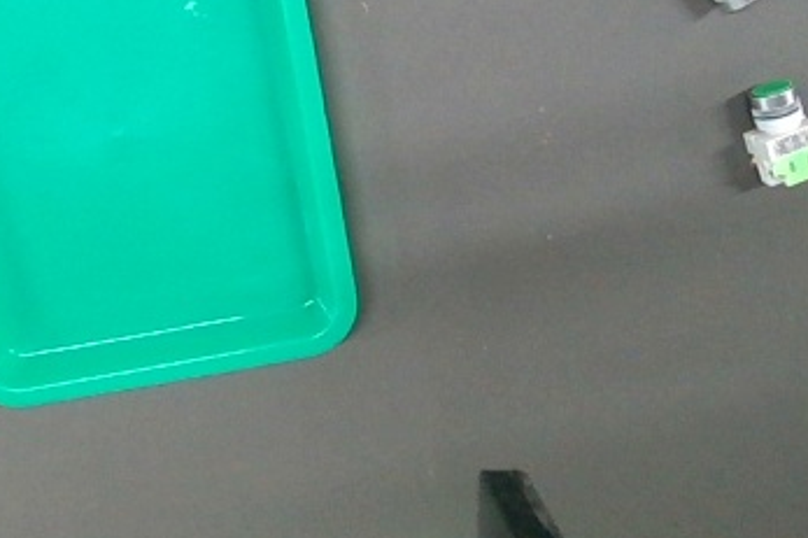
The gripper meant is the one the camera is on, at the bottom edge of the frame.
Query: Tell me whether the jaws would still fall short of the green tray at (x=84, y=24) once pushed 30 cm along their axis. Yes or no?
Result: yes
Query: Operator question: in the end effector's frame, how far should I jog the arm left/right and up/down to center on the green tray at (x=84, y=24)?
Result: 109 mm to the left; 131 mm up
